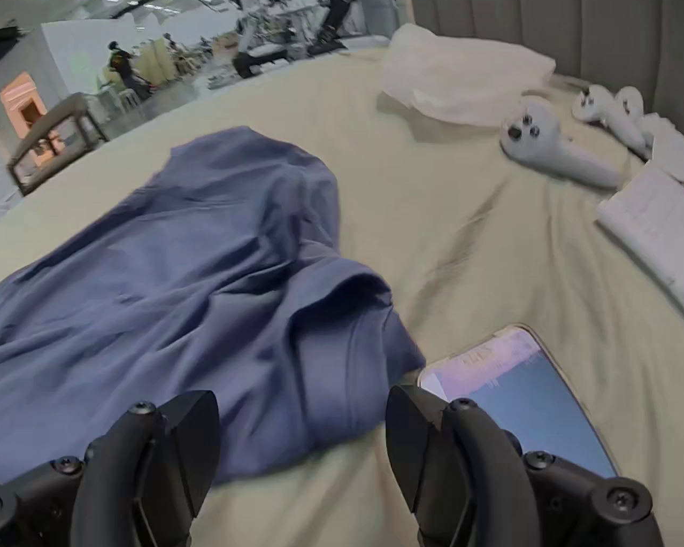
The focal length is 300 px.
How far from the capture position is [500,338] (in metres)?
0.148

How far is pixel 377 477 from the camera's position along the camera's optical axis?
0.379ft

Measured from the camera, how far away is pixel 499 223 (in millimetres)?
205

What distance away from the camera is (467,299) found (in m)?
0.170

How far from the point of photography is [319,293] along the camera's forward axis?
0.176 metres

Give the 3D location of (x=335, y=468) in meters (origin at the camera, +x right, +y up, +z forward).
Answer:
(-0.001, -0.088, 0.121)

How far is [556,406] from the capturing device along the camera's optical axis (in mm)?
116

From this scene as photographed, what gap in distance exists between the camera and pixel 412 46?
35.2 cm

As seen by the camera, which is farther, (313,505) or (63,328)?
(63,328)

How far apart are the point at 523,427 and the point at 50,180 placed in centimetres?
128.8

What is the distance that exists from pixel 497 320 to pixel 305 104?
0.448 m

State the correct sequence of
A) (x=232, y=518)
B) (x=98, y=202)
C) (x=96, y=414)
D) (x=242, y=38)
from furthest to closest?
(x=242, y=38) → (x=98, y=202) → (x=96, y=414) → (x=232, y=518)

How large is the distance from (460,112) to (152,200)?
14.06 inches

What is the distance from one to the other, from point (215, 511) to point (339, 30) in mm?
2865

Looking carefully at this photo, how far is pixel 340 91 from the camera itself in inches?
18.45

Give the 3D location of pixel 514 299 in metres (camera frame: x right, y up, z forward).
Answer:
(0.103, -0.016, 0.163)

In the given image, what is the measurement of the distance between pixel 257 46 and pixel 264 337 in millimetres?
4294

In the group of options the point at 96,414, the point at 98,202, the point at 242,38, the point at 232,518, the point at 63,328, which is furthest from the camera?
the point at 242,38

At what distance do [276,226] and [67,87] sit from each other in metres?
7.960

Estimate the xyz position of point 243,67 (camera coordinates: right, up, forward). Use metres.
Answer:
(-1.190, 2.619, 3.135)

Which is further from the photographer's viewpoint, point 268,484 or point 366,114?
point 366,114

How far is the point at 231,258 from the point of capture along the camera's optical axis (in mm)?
234
